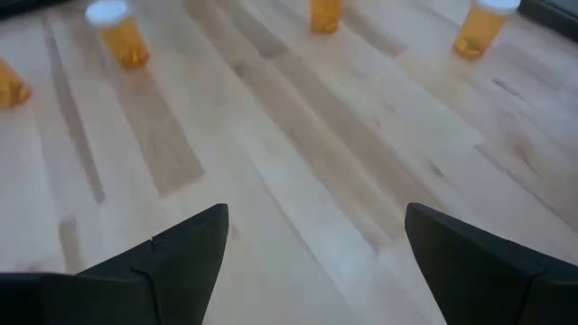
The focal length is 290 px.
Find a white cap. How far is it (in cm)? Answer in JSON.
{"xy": [113, 14], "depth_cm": 31.5}
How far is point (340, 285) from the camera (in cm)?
22.9
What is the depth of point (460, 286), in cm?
7.6
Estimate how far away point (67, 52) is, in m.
0.388
